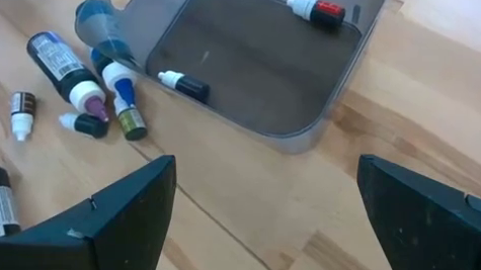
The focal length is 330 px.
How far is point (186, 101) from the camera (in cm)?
29.2
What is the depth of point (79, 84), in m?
0.289
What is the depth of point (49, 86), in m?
0.338
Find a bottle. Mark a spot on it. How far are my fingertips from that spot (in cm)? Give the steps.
Where the fingertips would meet: at (275, 174), depth ≈ 10.9 cm
Bottle: at (73, 79), depth ≈ 29.1 cm
Forward = object depth − fingertip depth = 29.1 − 10.9 = 18.2 cm
Right of the fingertips ≈ -16.1 cm
Down from the fingertips ≈ -5.3 cm
Total distance = √(forward² + right² + down²) = √(18.2² + (-16.1)² + (-5.3)²) = 24.9 cm
